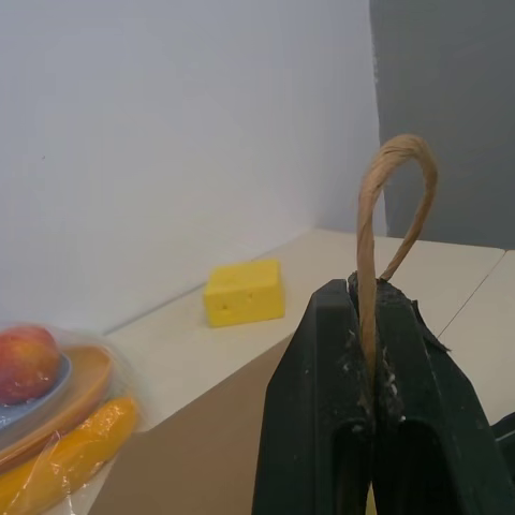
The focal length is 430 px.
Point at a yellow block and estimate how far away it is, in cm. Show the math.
Location: (246, 293)
Endpoints: (203, 299), (283, 287)
Size in pixels = √((283 − 203)² + (299 − 287)²) = 81 px
Physical size ≈ 10.3 cm
Distance from the camera = focal length × physical size / size in pixels = 430 × 10.3 / 81 = 54.7 cm
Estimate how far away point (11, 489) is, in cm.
30.7
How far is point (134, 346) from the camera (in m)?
0.542
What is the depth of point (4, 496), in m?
0.303
